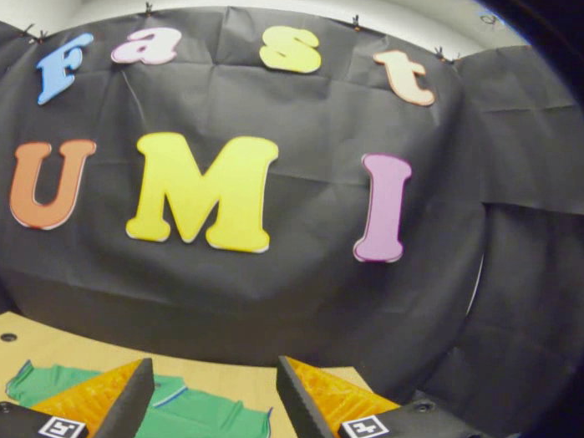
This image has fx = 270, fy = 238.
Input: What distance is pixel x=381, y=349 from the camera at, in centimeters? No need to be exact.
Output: 71 centimeters
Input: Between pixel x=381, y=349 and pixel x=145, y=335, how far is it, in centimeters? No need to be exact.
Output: 69 centimeters
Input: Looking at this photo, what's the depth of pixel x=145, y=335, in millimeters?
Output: 560 millimeters
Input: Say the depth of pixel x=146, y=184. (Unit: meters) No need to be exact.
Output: 0.58 meters
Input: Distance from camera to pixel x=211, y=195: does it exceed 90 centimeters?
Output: No
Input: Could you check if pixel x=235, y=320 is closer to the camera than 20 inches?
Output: No
